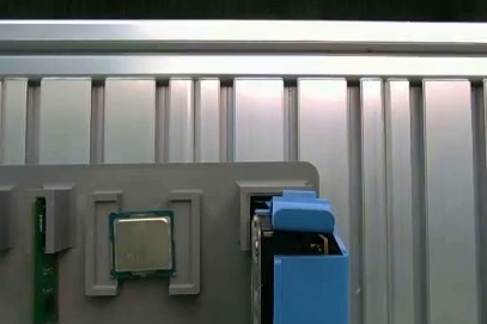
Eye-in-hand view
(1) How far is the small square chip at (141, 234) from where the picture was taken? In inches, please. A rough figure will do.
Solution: 10 in
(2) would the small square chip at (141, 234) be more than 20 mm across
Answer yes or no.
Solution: yes
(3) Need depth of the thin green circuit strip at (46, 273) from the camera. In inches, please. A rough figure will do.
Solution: 10 in
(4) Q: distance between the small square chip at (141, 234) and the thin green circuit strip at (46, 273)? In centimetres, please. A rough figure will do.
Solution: 6 cm
